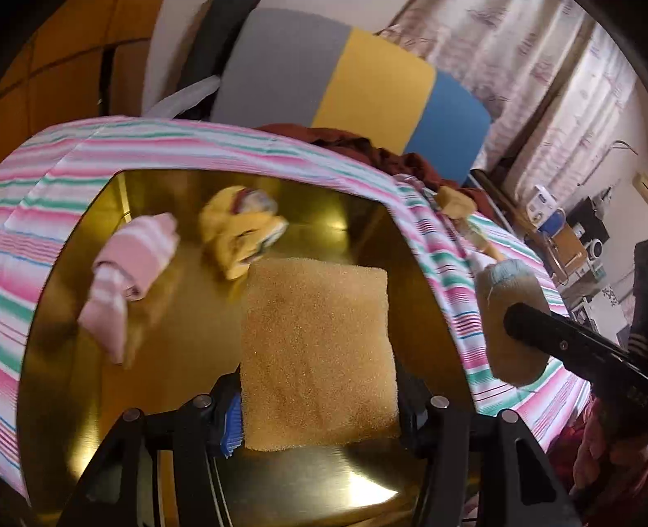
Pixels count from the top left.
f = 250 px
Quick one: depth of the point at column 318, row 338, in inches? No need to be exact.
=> 3 inches
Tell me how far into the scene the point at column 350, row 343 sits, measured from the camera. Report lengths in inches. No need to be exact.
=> 3 inches
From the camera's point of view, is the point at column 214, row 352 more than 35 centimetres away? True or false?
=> False
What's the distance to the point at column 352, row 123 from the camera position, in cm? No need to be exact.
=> 84 centimetres
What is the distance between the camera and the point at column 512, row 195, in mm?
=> 1061 millimetres
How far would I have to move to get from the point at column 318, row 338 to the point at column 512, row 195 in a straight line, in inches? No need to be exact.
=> 58 inches
